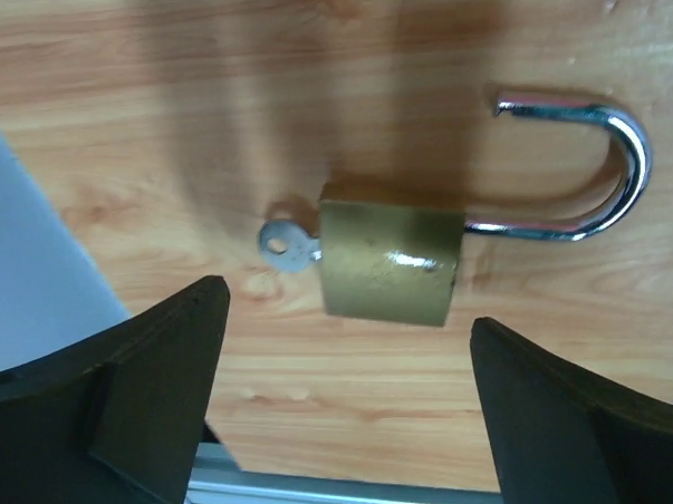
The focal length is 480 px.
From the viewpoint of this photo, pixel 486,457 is 9.4 in away.
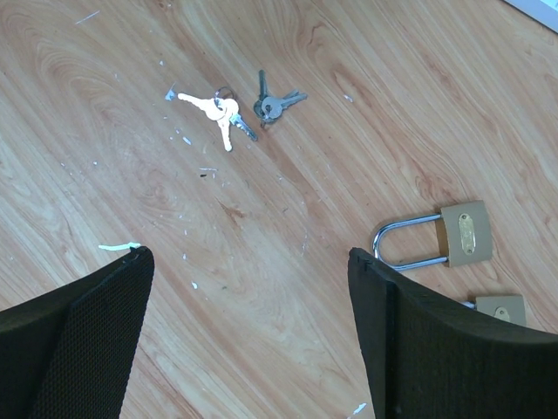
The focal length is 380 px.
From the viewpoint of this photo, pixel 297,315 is 13.4 in away.
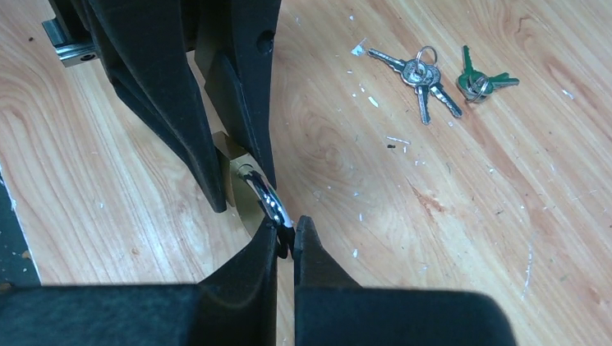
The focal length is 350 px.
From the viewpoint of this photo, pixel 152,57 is 4.0 in away.
